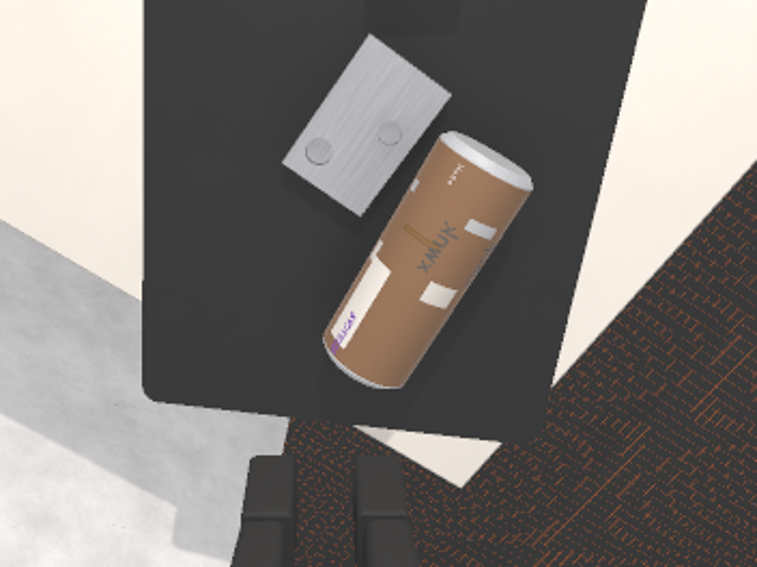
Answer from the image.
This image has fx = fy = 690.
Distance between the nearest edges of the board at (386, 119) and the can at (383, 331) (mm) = 9
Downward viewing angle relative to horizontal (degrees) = 67
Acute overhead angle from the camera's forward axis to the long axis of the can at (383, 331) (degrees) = 29
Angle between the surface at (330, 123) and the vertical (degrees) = 89
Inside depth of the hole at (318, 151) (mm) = 5
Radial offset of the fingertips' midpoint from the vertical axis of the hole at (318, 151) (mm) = 23
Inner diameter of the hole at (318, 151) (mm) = 15
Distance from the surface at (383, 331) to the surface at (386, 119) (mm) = 109
